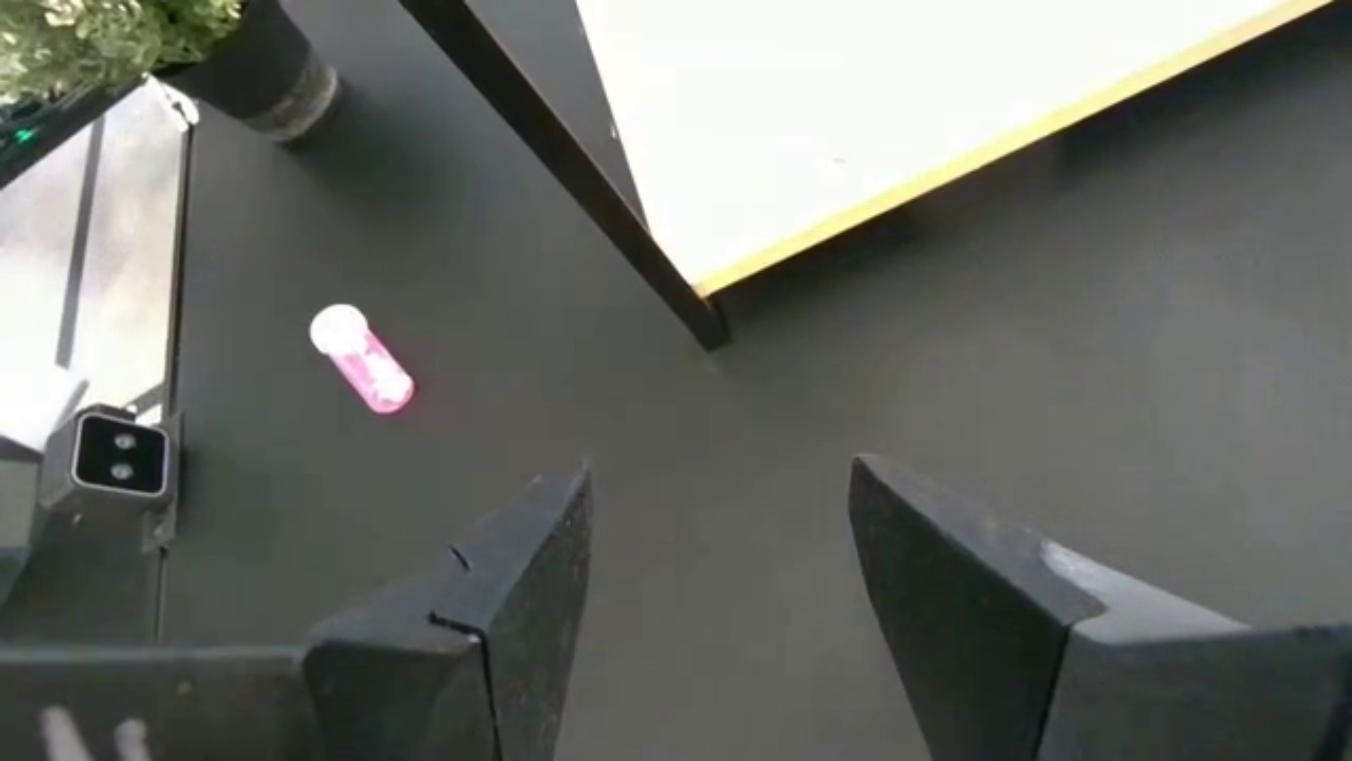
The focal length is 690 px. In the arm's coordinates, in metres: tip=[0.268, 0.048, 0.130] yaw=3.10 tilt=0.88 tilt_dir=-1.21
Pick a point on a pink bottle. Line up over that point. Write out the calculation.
Pink bottle: at (362, 362)
Going straight down, the gripper lands at: (879, 600)
Offset right in the image ≈ -0.226 m
Offset up in the image ≈ 0.118 m
Image right, in the arm's axes = (cos(yaw), sin(yaw)) = (cos(3.10), sin(3.10)) = (-0.999, 0.042)
Image up, in the arm's axes = (-sin(yaw), cos(yaw)) = (-0.042, -0.999)
Move = offset right × image right + offset up × image up = -0.226 × (-0.999, 0.042) + 0.118 × (-0.042, -0.999) = (0.221, -0.127) m
Goal = tip + move = (0.268, 0.048) + (0.221, -0.127) = (0.489, -0.079) m
Length of the move = √(0.221² + (-0.127)²) = 0.255 m
Lined up before moving (within 0.02 m)? 0.255 ≥ 0.02, so no
